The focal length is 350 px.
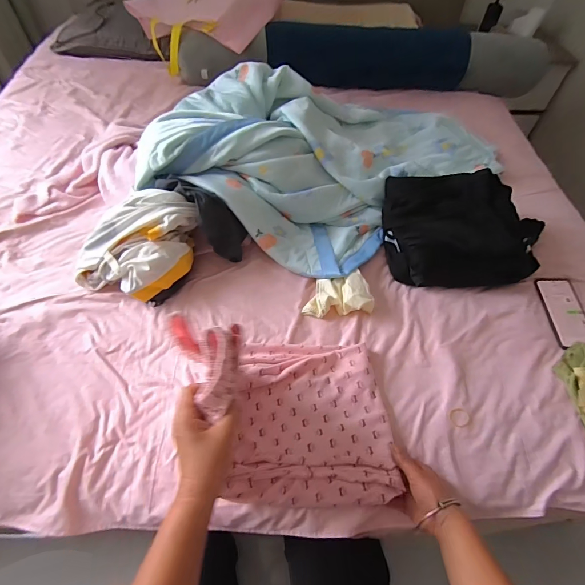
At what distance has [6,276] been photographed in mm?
730

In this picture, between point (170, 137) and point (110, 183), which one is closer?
point (170, 137)

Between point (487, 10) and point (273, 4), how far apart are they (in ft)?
3.694

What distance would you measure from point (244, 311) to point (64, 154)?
757mm

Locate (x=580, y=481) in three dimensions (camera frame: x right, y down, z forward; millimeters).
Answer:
(449, 295, 543)

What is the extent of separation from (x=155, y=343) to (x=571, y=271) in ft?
2.911

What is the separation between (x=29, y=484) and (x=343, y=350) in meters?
0.541

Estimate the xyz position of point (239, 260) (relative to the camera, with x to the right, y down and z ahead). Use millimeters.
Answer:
(-112, -67, 730)

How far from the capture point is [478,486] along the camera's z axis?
0.546 metres

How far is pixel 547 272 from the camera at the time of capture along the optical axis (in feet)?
2.478

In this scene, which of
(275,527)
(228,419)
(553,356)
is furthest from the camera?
(553,356)

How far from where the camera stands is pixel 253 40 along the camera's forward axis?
3.824ft

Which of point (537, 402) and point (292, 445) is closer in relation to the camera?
point (292, 445)

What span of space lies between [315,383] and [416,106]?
1.122 m

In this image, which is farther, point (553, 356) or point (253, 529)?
point (553, 356)

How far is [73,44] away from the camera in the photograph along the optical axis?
4.306ft

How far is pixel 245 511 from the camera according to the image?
0.518 metres

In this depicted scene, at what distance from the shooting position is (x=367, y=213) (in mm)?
843

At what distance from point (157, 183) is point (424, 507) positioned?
724 mm

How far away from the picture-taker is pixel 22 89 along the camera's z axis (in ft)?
3.842

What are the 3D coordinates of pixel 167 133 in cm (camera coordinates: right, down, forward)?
(-26.3, -33.5, 73.4)

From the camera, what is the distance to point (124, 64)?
1.323m

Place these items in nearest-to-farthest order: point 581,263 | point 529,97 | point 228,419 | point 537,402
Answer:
point 228,419 < point 537,402 < point 581,263 < point 529,97
